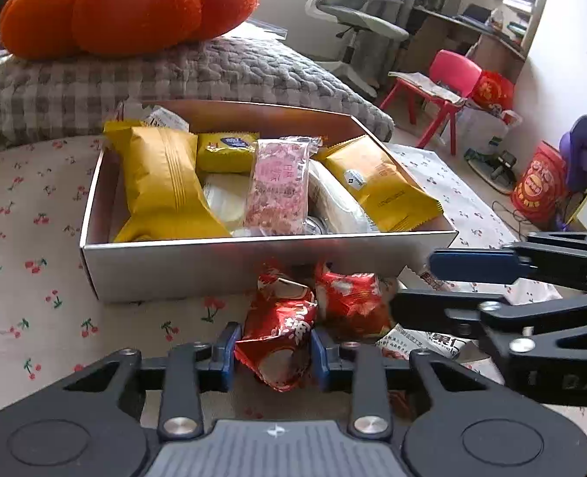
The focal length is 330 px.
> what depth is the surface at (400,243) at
roughly 20.7 cm
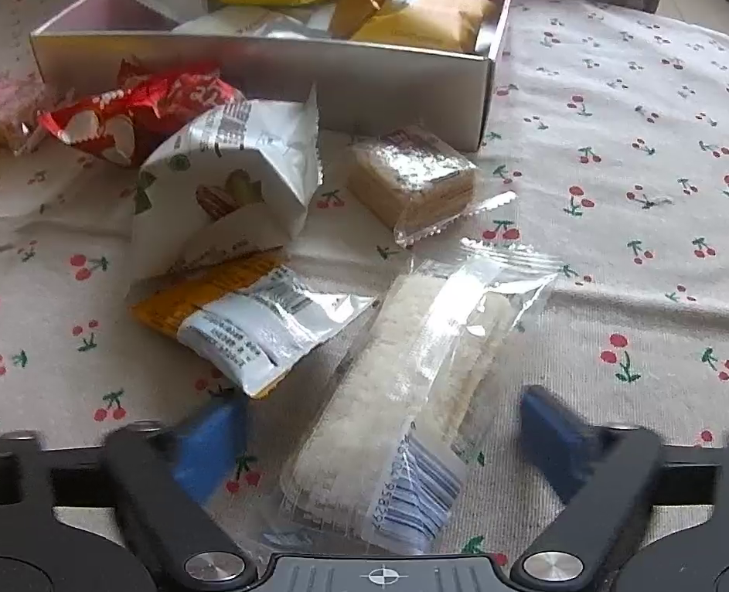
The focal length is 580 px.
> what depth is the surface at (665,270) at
roughly 19.6 cm
